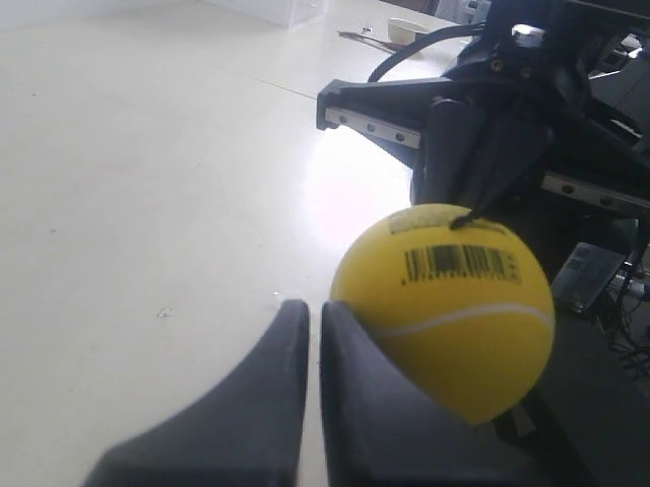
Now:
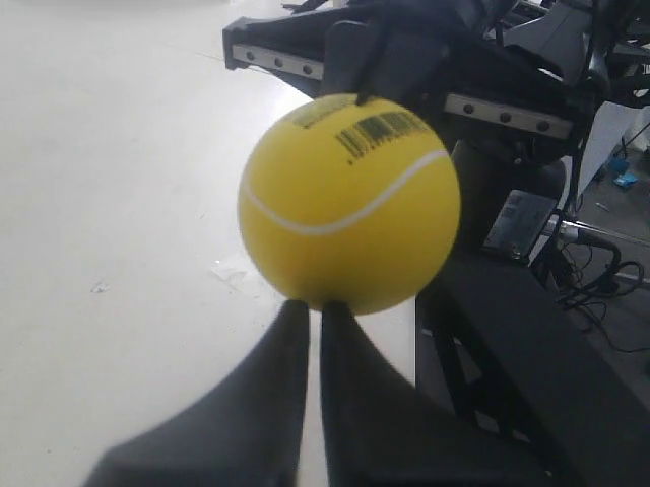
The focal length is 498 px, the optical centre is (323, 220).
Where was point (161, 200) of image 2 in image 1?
[223, 227]
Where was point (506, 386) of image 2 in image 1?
[565, 448]
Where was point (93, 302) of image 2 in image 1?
[158, 328]
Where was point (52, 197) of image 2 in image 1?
[122, 218]
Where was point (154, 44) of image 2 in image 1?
[218, 69]
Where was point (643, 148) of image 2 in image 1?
out of view
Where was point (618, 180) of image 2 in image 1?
out of view
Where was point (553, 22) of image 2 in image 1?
[633, 76]
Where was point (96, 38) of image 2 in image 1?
[165, 61]
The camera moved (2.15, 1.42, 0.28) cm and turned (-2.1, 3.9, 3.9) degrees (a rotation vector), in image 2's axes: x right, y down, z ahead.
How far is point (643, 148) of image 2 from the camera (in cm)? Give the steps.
Match in image 1: out of view, so can't triangulate
Estimated depth ≈ 327.6 cm
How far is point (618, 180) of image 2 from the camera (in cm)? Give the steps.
Match in image 1: out of view, so can't triangulate
Estimated depth ≈ 280.5 cm
